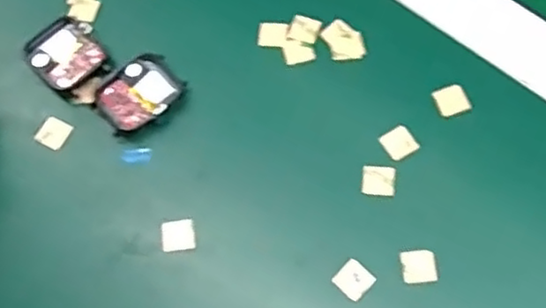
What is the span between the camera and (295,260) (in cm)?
35.1

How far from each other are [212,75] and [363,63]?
0.086 m

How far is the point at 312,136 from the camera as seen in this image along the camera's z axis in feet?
1.223

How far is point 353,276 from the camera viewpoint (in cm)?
34.4

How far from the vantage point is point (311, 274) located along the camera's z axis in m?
0.348

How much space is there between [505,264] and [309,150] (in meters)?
0.116

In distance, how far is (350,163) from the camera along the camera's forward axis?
36.7 centimetres

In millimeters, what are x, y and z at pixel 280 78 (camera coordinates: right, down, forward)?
(4, -42, 389)

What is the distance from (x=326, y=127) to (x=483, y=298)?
0.120 meters

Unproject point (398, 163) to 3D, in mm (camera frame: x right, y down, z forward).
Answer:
(67, 5, 367)

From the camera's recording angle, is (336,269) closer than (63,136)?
Yes

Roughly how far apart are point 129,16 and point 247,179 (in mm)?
124

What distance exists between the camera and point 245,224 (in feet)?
1.171

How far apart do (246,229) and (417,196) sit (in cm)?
9.1

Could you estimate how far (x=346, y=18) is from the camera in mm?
401

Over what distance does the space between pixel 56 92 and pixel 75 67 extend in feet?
0.058

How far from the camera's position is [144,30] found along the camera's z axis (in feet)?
1.304

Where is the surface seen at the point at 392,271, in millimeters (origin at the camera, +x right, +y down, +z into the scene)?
(60, 59, 346)

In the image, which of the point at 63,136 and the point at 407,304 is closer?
the point at 407,304

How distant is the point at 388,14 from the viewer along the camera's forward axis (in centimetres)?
39.9

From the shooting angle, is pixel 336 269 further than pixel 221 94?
No
